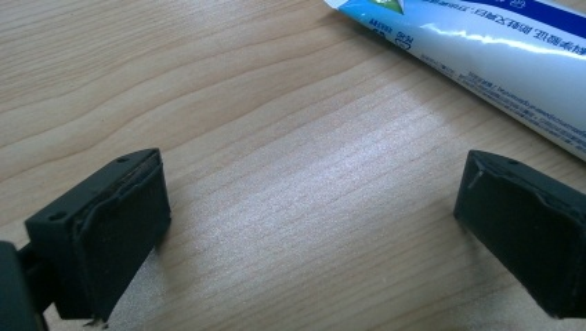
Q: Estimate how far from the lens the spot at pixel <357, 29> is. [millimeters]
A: It's 131 mm away.
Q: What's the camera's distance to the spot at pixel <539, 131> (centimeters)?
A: Depth: 10.7 cm.
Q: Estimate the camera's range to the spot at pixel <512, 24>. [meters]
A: Roughly 0.099 m.
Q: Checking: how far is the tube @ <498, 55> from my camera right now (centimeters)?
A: Approximately 10.0 cm.
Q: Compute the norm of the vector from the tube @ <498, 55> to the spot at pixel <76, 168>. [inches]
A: About 5.9 in, straight-line.
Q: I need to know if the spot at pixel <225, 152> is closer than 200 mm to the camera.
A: yes
